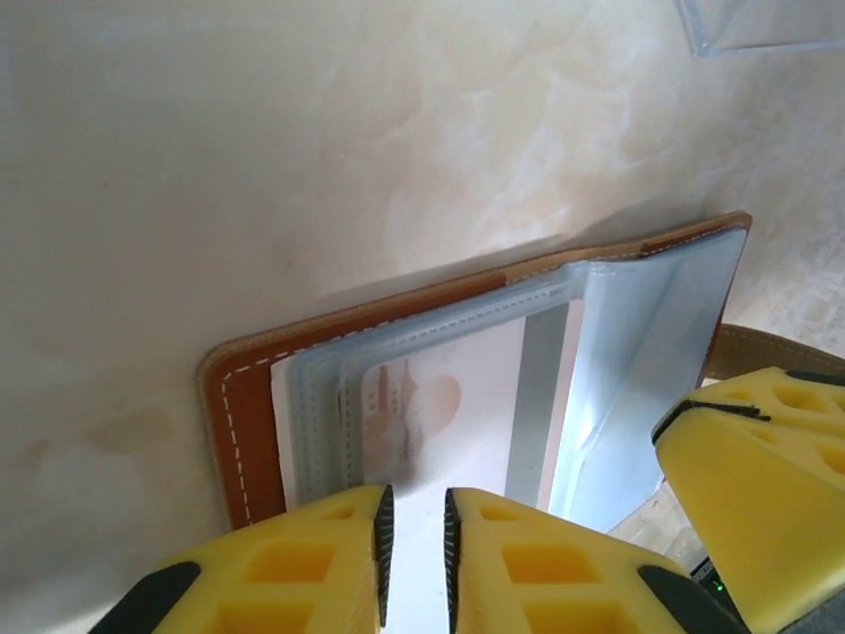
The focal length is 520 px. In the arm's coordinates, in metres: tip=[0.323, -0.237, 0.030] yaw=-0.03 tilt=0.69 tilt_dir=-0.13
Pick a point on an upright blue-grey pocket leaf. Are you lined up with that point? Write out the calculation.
Upright blue-grey pocket leaf: at (647, 357)
Spot straight below the gripper: (390, 483)
Gap right in the image ≈ 0.086 m
Gap up in the image ≈ -0.005 m, ignoring height (the point only appears above the landing spot because of the viewpoint)
Image right, in the arm's axes = (cos(yaw), sin(yaw)) = (cos(-0.03), sin(-0.03)) = (1.000, -0.030)
Image up, in the arm's axes = (-sin(yaw), cos(yaw)) = (0.030, 1.000)
Move = gap right × image right + gap up × image up = 0.086 × (1.000, -0.030) + (-0.005) × (0.030, 1.000) = (0.086, -0.008) m
Target = tip + move = (0.323, -0.237) + (0.086, -0.008) = (0.409, -0.245) m
Distance to move = √(0.086² + (-0.008)²) = 0.086 m
Lined up (within 0.02 m)? 0.086 ≥ 0.02, so no
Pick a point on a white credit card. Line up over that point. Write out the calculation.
White credit card: at (449, 396)
Spot straight below the gripper: (390, 483)
Gap right in the image ≈ 0.014 m
Gap up in the image ≈ 0.013 m
Image right, in the arm's axes = (cos(yaw), sin(yaw)) = (cos(-0.03), sin(-0.03)) = (1.000, -0.030)
Image up, in the arm's axes = (-sin(yaw), cos(yaw)) = (0.030, 1.000)
Move = gap right × image right + gap up × image up = 0.014 × (1.000, -0.030) + 0.013 × (0.030, 1.000) = (0.014, 0.013) m
Target = tip + move = (0.323, -0.237) + (0.014, 0.013) = (0.337, -0.224) m
Distance to move = √(0.014² + 0.013²) = 0.019 m
Already lined up (within 0.02 m)? 0.019 < 0.02, so yes
